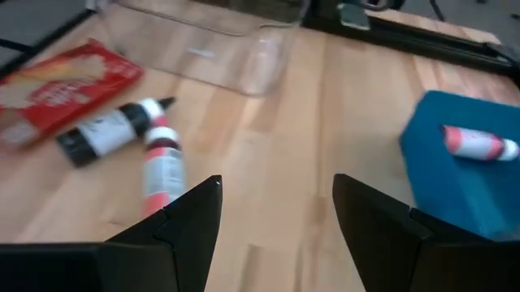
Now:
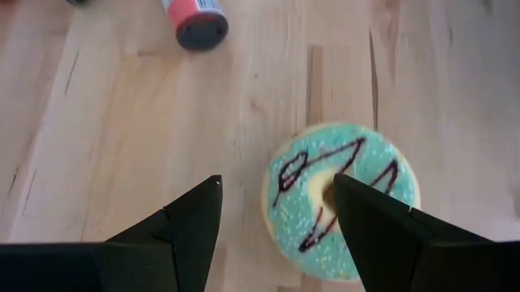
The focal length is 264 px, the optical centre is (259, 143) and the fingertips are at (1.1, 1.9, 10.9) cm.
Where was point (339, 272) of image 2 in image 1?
out of view
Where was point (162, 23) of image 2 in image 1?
[138, 203]
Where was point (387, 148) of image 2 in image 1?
out of view
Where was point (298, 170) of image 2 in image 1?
out of view
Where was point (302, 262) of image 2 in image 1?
out of view
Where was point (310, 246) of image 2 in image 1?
out of view
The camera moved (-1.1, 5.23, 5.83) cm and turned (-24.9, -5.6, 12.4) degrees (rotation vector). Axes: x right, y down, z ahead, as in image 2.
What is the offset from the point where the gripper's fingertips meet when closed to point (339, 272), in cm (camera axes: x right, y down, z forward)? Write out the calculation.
Match in image 1: out of view, so can't triangulate
Depth ≈ 12.3 cm
Right of the camera = (x - centre x) * depth / focal length = (339 - 259) * 12.3 / 264 = 3.7 cm
Down from the camera = (y - centre y) * depth / focal length = (272 - 143) * 12.3 / 264 = 6.0 cm
From the fingertips = (right, down, depth) - fingertips = (3.7, 6.0, 12.3) - (1.1, 1.9, 10.9) = (2.6, 4.1, 1.4) cm
Between the fingers? no
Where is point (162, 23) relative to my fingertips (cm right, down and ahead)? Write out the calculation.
Match in image 1: (138, 203)
Lens distortion: small
Without the rotation = (138, 203) rotated by (24.9, 5.6, -12.4) degrees = (173, 108)
Parallax in y = 108 - 23 = 85 px
Pixels from centre = 108 - 143 = -35 px
Depth = (focal length * move down - pixels from centre * move ahead) / parallax = (264 * 5.23 - (-35) * 5.83) / 85 = (1380.72 - (-204.05)) / 85 = 1584.77 / 85 = 18.6 cm
Right of the camera = (x - centre x) * depth / focal length = (162 - 259) * 18.6 / 264 = -6.8 cm
Down from the camera = (y - centre y) * depth / focal length = (23 - 143) * 18.6 / 264 = -8.5 cm
From the fingertips = (right, down, depth) - fingertips = (-6.8, -8.5, 18.6) - (1.1, 1.9, 10.9) = (-7.9, -10.4, 7.7) cm
Between the fingers? no
